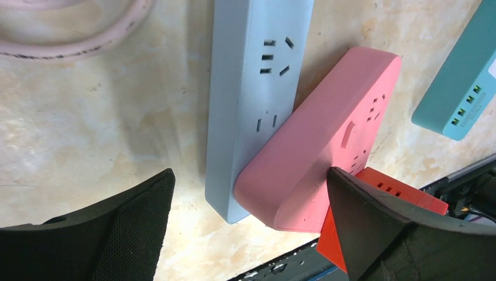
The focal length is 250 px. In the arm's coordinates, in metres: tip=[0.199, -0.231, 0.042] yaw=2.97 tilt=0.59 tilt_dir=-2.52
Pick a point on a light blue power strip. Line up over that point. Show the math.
Light blue power strip: at (458, 96)
Where the gripper would land: (252, 173)
Gap right in the picture ~ 0.200 m
Gap up in the picture ~ 0.022 m
Picture right, in the arm's axes = (cos(yaw), sin(yaw)) = (cos(2.97), sin(2.97)) = (-0.985, 0.171)
Picture up, in the arm's axes = (-sin(yaw), cos(yaw)) = (-0.171, -0.985)
Move = gap right * picture right + gap up * picture up = 0.200 * (-0.985, 0.171) + 0.022 * (-0.171, -0.985) = (-0.201, 0.013) m
New position = tip + move = (0.199, -0.231) + (-0.201, 0.013) = (-0.002, -0.218) m
Length of the move = sqrt((-0.201)**2 + 0.013**2) = 0.201 m
Lined up before the move (within 0.02 m)? 0.201 >= 0.02, so no
